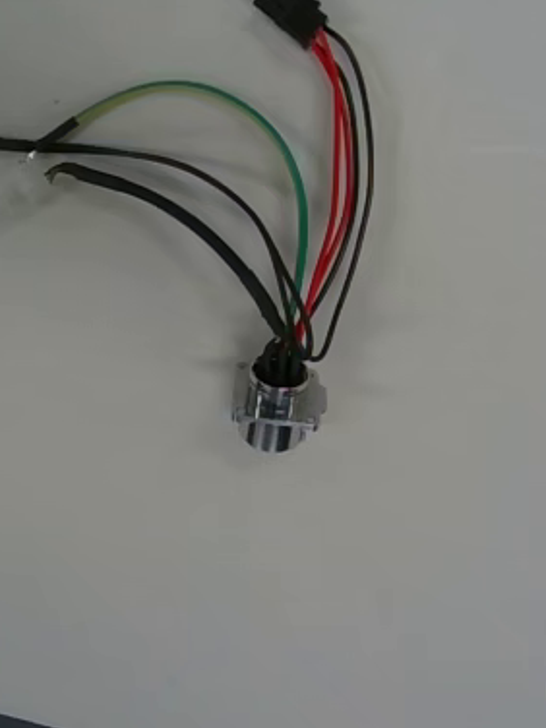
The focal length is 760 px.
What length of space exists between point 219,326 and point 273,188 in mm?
57

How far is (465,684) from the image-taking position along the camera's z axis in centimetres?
32.4

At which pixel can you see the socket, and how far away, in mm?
(281,405), 281 mm

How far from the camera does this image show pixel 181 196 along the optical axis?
28.3 centimetres

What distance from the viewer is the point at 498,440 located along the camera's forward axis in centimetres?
29.6

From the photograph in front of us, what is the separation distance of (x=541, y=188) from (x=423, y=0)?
79 mm

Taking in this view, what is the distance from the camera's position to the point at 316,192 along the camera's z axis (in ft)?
0.91

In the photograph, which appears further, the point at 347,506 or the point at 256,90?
the point at 347,506

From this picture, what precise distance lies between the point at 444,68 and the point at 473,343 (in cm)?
10.1

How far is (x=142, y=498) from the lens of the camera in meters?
0.32

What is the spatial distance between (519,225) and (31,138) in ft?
0.61

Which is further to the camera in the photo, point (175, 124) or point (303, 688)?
point (303, 688)

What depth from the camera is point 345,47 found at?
26.1 centimetres

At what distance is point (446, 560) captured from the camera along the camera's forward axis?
12.25 inches

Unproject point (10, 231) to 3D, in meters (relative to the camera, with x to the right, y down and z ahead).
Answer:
(-0.104, -0.053, 0.293)

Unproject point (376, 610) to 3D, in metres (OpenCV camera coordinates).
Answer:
(0.041, 0.098, 0.320)

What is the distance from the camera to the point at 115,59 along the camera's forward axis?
0.892 feet
